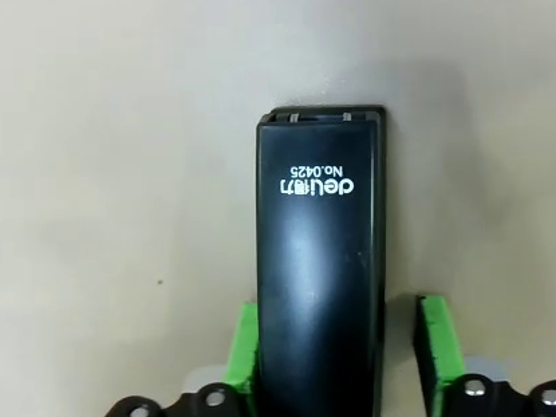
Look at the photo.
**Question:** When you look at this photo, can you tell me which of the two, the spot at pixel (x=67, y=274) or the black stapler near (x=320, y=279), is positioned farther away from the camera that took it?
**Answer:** the spot at pixel (x=67, y=274)

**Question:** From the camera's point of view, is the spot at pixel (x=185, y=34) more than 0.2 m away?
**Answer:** nope

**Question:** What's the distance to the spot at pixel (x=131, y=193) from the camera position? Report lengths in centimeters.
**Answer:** 15.6 cm

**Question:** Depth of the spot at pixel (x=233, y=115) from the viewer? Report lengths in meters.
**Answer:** 0.143 m

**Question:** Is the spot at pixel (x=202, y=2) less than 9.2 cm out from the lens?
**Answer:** nope

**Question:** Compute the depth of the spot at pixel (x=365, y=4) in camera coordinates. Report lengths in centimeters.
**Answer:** 12.7 cm

